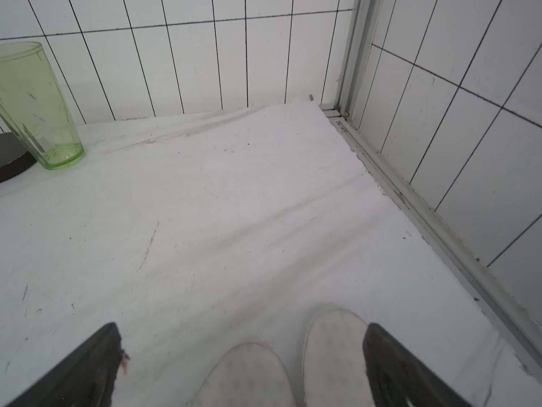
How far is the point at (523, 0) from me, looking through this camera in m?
0.237 metres.

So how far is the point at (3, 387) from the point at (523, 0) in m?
0.503 metres.

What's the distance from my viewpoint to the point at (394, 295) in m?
0.219 metres.

